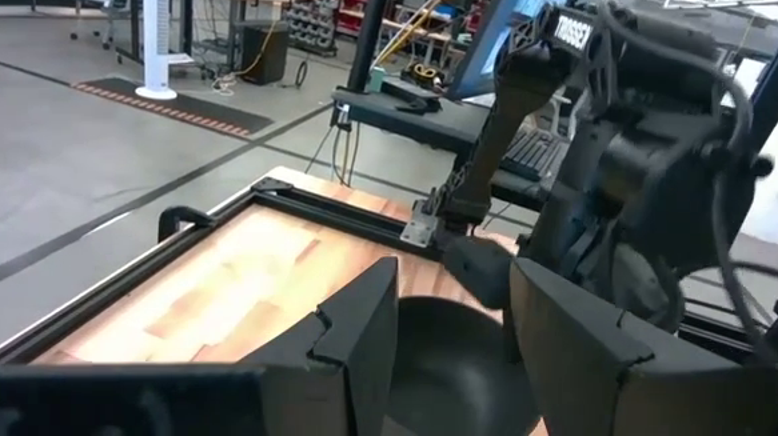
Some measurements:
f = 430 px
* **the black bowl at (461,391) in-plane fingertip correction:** 3 cm right; 25 cm down.
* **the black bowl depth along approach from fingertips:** 22 cm.
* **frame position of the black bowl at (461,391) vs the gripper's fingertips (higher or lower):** Lower.
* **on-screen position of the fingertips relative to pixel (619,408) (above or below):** Above.
